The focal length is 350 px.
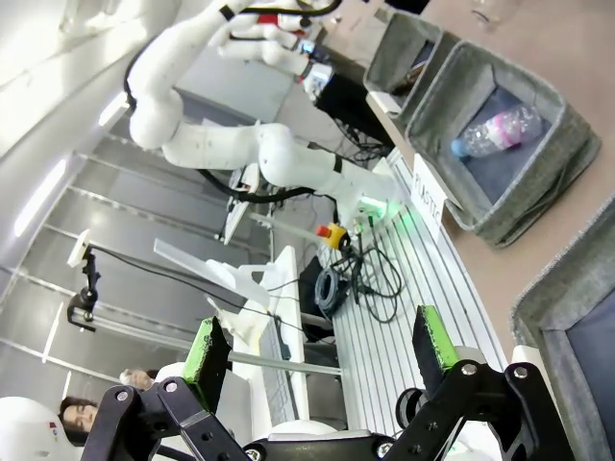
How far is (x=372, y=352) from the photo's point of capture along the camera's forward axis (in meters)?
0.85

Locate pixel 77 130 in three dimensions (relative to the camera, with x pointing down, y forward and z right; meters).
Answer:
(-1.166, 3.105, -2.492)

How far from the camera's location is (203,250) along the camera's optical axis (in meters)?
3.82

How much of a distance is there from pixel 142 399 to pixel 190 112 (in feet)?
18.97

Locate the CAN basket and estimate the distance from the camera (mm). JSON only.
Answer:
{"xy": [567, 312], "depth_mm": 320}

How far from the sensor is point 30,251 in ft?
8.67

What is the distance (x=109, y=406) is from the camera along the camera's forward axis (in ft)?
0.28

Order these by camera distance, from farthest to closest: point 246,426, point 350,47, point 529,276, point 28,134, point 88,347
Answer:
point 88,347
point 28,134
point 350,47
point 246,426
point 529,276

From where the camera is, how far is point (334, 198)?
0.99 m

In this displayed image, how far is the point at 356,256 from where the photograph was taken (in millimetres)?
1025

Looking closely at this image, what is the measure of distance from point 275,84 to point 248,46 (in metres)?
4.00

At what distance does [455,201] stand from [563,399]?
1.033ft

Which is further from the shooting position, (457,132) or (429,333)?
(457,132)

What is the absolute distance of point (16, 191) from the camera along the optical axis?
222.8 centimetres

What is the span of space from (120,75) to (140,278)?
2.62 metres

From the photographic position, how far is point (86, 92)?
2927 millimetres

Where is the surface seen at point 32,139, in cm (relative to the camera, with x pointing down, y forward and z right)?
(-82.4, 221.3, -231.1)

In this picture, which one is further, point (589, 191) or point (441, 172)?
point (441, 172)
